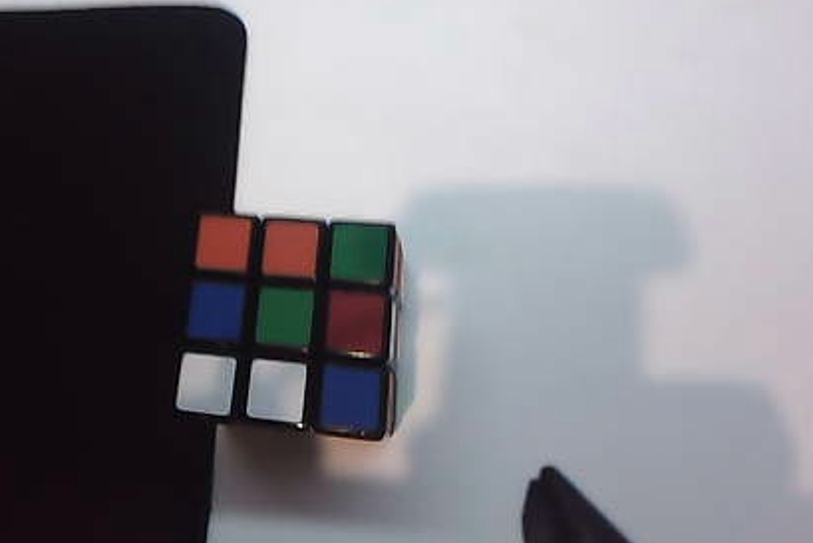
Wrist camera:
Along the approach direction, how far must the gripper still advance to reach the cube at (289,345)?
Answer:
approximately 4.6 inches
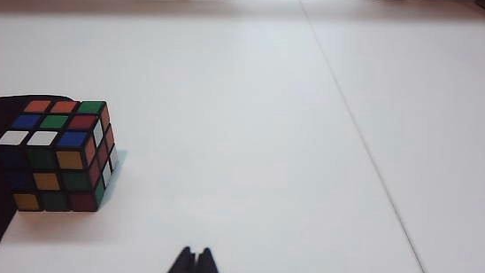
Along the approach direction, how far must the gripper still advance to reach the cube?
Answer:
approximately 5.6 inches
